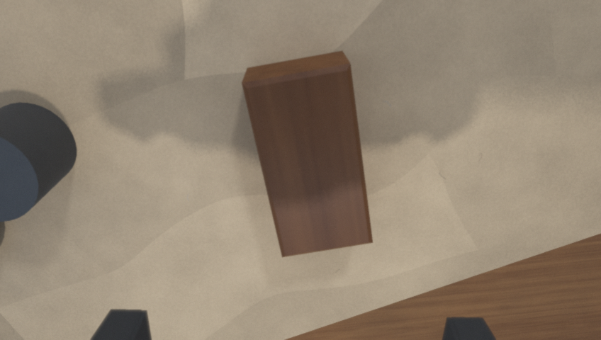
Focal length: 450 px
Tell me the distance between the camera and the cylinder @ (x=31, y=156). Use inches. -> 5.4in
what is distance of the block @ (x=310, y=151) to the camera
Use inches. -> 5.5in
I'd like the distance from the camera to pixel (x=204, y=228). Use inches. -> 7.1in
Say whether pixel (x=97, y=128) sits closer to the lens than pixel (x=504, y=301) does. -> yep
what's the real distance the cylinder @ (x=31, y=156) to the block @ (x=310, y=151)
Use inches. -> 3.3in
Tell me how far it is between pixel (x=504, y=301) and pixel (x=74, y=57). Use inches. -> 7.8in
How far is pixel (x=563, y=53) from me, looking through this camera? Use inches. -> 6.1in
Distance of pixel (x=264, y=57) from the lens? Use inches. -> 6.0in
